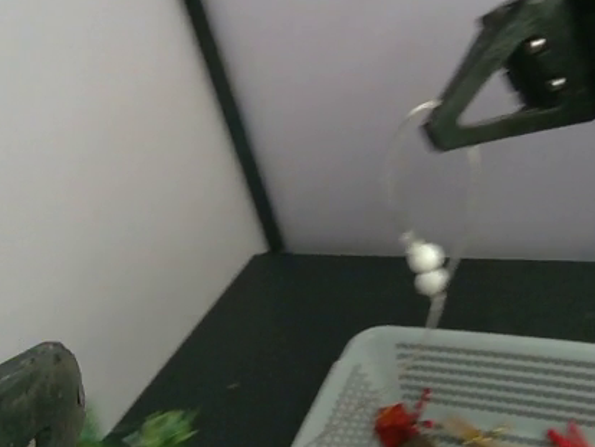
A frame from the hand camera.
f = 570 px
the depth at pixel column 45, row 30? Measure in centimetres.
The depth is 71.2 centimetres.
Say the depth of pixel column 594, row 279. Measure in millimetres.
Estimated at 790 millimetres.
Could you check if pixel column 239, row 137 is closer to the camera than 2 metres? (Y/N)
Y
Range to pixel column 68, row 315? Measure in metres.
Around 0.762 metres.
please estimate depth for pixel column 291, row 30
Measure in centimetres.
89.3 centimetres or so.
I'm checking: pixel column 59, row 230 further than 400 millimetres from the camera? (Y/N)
Y
